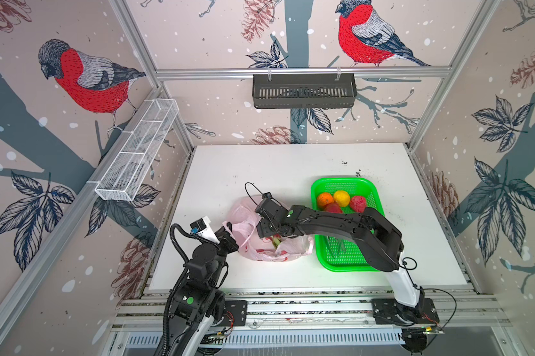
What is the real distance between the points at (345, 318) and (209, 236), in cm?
50.1
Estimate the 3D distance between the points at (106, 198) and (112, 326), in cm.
41.6
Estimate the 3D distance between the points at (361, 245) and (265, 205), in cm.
30.5
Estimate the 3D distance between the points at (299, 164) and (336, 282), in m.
0.57
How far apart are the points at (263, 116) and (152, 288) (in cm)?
83.2
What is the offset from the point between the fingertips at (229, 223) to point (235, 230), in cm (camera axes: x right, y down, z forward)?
2.3, 2.2, -0.3
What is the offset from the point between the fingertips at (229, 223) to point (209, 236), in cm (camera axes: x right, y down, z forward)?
-3.1, 1.3, -10.5
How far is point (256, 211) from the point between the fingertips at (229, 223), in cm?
13.2
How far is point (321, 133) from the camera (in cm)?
125.0
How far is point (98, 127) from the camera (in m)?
0.71
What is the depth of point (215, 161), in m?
1.21
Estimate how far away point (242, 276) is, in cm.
82.9
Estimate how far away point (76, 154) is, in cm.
63.2
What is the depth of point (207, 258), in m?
0.57
